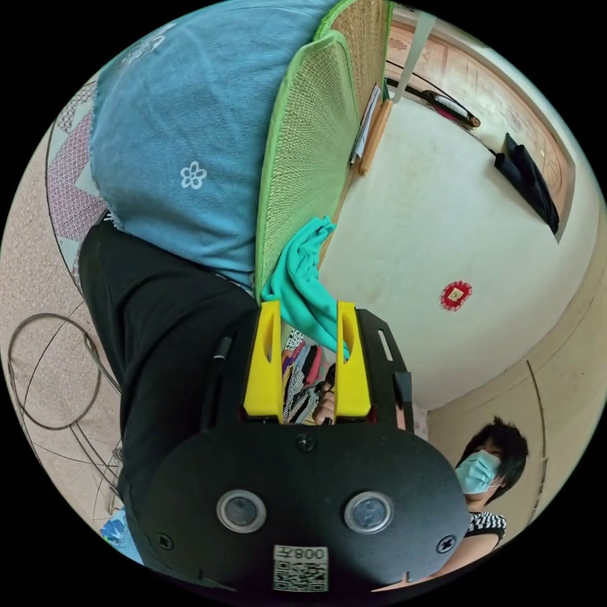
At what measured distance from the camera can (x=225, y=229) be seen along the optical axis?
15.9 cm

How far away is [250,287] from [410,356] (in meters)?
1.97

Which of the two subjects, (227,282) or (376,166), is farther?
(376,166)

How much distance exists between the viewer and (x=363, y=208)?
101.7 cm

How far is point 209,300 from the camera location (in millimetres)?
174

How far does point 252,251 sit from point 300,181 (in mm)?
123

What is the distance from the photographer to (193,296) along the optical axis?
0.542 feet

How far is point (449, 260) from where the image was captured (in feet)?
3.30

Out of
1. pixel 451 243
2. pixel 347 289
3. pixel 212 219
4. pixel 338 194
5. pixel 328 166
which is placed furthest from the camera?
pixel 347 289

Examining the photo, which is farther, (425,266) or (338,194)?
(425,266)

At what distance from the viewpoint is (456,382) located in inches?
68.57

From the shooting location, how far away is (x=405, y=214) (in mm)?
948

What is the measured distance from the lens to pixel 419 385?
1.98 m

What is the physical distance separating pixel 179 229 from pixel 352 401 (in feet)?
0.72

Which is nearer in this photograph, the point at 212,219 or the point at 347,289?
the point at 212,219

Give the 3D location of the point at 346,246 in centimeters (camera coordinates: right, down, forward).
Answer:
(28.6, -44.7, 121.6)

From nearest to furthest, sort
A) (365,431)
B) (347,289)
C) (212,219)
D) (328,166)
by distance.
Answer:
(365,431) < (212,219) < (328,166) < (347,289)

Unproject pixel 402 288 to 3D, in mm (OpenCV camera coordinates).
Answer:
(751, -162, 1280)

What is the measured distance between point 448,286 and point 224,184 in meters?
1.55

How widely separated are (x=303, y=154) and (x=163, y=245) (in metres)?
0.20

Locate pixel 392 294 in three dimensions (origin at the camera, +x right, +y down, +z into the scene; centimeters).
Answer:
(69.3, -12.0, 133.6)

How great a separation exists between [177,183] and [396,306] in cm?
155.3

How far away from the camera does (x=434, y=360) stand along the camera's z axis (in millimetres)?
1634
